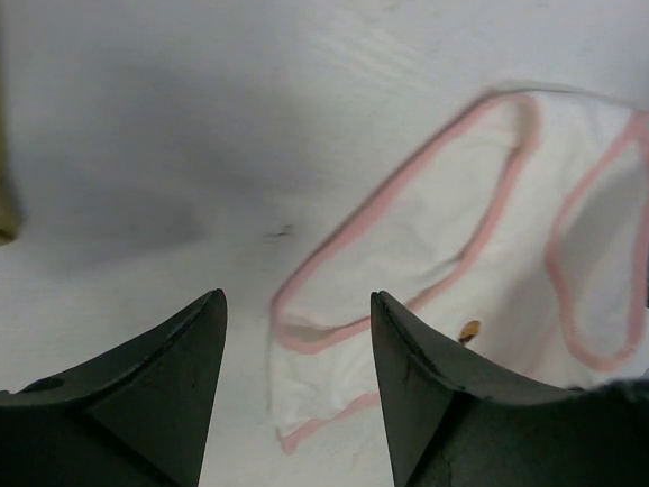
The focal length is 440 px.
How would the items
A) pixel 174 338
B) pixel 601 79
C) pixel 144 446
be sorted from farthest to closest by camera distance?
pixel 601 79 > pixel 174 338 > pixel 144 446

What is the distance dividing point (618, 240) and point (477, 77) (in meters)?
0.253

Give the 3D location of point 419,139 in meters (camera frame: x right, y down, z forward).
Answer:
(0.043, -0.047, 0.200)

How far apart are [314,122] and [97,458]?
13.6 centimetres

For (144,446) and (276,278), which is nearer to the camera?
(144,446)

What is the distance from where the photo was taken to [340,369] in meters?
0.266

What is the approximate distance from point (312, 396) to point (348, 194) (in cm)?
13.5

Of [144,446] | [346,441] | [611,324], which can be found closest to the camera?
[144,446]

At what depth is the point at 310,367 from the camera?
25.0 cm

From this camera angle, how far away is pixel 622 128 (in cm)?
28.0

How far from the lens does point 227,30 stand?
0.136m

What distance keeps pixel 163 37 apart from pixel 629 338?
0.608 metres

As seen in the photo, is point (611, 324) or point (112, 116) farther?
point (611, 324)

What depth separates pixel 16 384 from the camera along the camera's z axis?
0.163 meters

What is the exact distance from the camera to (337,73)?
0.535 feet

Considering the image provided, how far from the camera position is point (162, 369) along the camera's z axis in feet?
0.287

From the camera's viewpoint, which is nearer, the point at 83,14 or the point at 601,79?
the point at 83,14

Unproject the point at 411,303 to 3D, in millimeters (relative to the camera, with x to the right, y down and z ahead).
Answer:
(52, 36, 266)

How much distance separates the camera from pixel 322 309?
0.751ft

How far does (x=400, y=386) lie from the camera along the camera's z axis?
101 millimetres

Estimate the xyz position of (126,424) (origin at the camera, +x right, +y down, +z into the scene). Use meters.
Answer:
(-0.032, 0.030, 0.071)

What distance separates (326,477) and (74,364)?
0.230m

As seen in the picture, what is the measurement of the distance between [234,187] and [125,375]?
100mm
